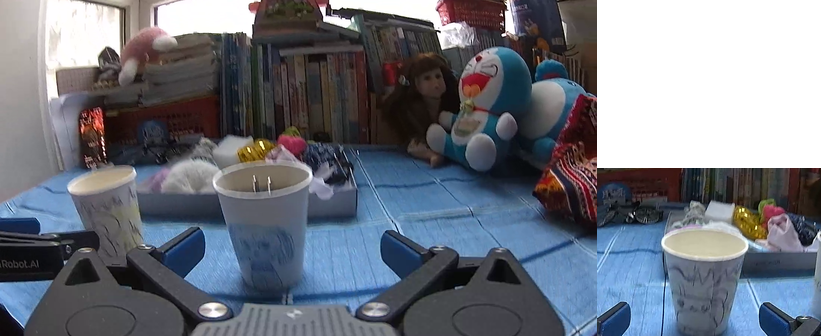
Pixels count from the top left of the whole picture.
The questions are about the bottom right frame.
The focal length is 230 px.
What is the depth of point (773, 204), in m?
0.46
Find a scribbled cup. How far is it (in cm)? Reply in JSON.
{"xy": [704, 281], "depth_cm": 18.0}
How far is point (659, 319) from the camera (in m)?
0.23
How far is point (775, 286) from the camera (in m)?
0.30
